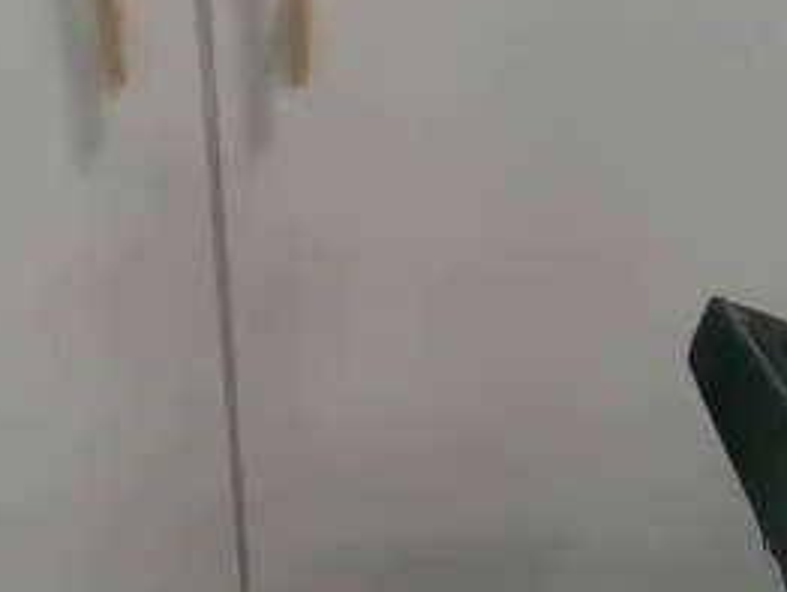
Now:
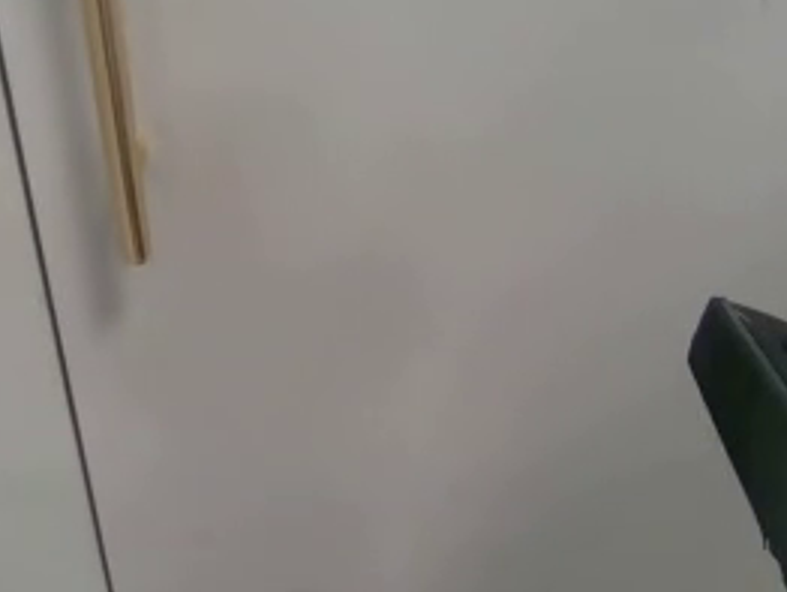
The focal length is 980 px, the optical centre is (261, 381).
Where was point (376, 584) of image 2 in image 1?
[451, 395]
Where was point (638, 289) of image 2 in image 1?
[668, 117]
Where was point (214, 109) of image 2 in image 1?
out of view
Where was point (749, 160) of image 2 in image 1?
[753, 6]
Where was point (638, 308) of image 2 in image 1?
[668, 133]
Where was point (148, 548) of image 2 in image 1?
[268, 360]
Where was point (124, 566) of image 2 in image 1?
[246, 377]
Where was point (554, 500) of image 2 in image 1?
[598, 312]
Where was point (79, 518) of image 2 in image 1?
[215, 330]
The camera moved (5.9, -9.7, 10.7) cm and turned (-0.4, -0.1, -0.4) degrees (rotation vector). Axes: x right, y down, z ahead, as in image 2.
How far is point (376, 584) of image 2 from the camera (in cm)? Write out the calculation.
In image 1: (451, 395)
Lens distortion: small
Without the rotation = (451, 395) rotated by (0.4, 0.1, 0.4) degrees = (453, 389)
Parallax in y = 389 - 584 = -195 px
Pixels from centre = 389 - 381 = 8 px
Depth = (focal length · move down - pixels from centre · move ahead) / parallax = (980 · (-9.7) - 8 · 10.7) / (-195) = (-9506 - 85.6) / (-195) = -9591.6 / (-195) = 49.2 cm
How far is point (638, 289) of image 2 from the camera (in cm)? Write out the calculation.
In image 1: (668, 117)
Lens distortion: small
Without the rotation = (668, 117) rotated by (0.4, 0.1, 0.4) degrees = (673, 112)
Parallax in y = 112 - 289 = -177 px
Pixels from centre = 112 - 381 = -269 px
Depth = (focal length · move down - pixels from centre · move ahead) / parallax = (980 · (-9.7) - (-269) · 10.7) / (-177) = (-9506 - (-2878.3)) / (-177) = -6627.7 / (-177) = 37.4 cm
